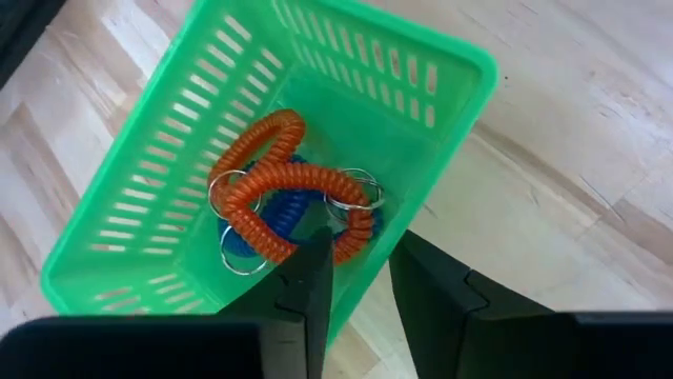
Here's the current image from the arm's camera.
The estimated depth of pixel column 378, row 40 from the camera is 0.115 metres.
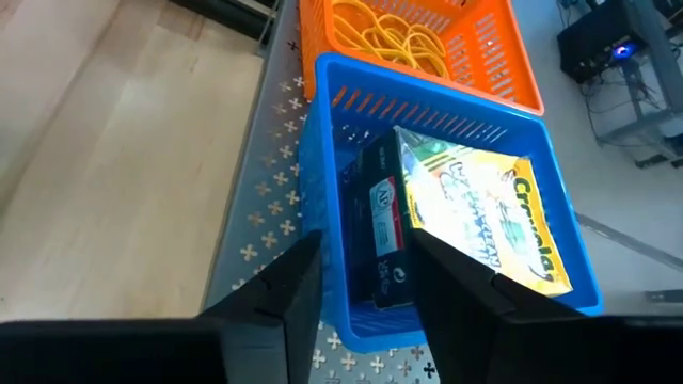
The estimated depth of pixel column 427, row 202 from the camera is 0.141 metres.
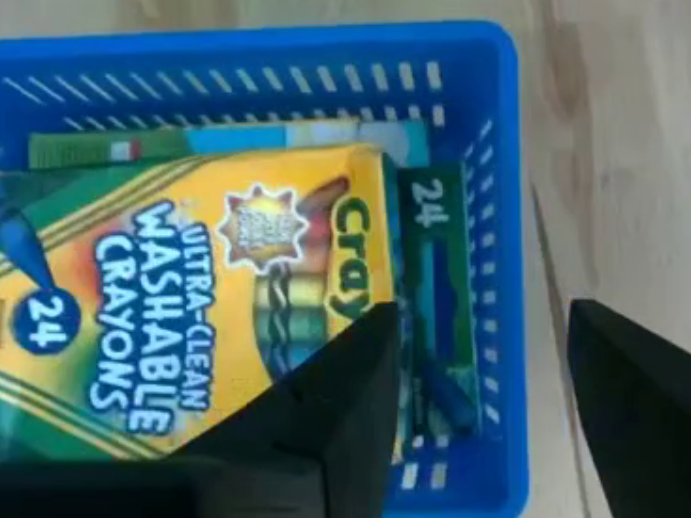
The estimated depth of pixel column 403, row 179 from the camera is 0.161 metres.
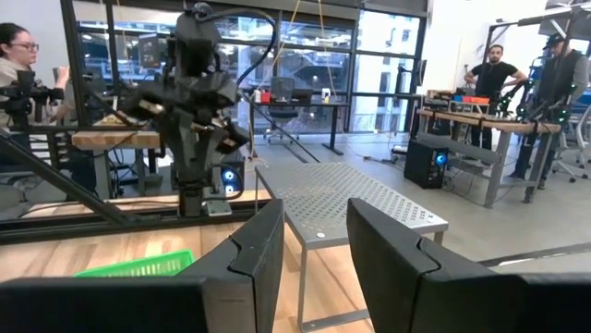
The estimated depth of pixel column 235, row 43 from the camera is 4.095 metres.
